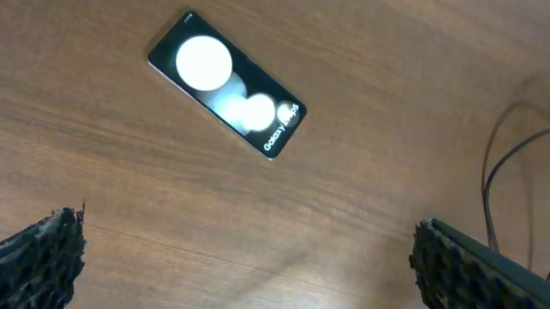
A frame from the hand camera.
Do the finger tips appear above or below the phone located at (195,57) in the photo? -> below
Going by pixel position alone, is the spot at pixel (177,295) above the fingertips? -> no
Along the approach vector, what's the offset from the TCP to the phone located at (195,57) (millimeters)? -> 281 mm
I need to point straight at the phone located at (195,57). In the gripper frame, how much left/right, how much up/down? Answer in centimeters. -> 6.0 cm left and 4.5 cm down
